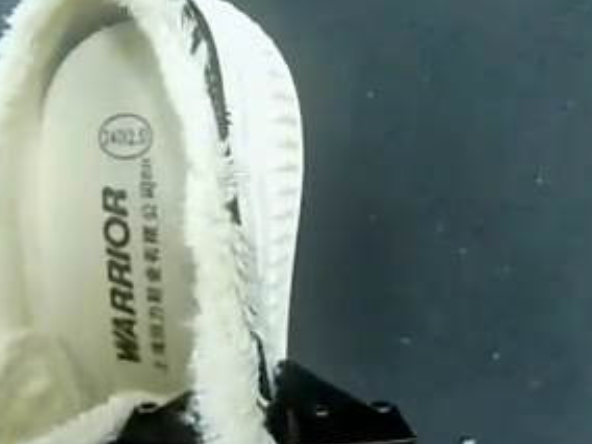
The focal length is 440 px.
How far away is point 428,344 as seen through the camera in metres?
0.120

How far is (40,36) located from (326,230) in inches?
3.56

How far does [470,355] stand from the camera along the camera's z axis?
117 mm

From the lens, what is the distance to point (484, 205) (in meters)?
0.112

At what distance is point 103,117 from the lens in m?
0.097

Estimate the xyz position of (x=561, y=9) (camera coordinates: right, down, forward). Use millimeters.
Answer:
(78, -60, 100)

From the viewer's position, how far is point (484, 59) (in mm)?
107

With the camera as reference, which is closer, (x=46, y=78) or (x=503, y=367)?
(x=46, y=78)

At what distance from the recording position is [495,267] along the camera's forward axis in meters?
0.113

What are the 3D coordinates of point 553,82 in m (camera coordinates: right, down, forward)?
(0.072, -0.038, 0.104)

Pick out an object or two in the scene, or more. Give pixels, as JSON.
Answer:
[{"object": "insole", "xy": [130, 261]}]

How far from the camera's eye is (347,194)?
11.9 centimetres

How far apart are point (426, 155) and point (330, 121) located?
0.027 m

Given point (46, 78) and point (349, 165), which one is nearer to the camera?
point (46, 78)

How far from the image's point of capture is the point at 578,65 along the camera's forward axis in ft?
0.332

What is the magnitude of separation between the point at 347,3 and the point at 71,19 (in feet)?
0.240
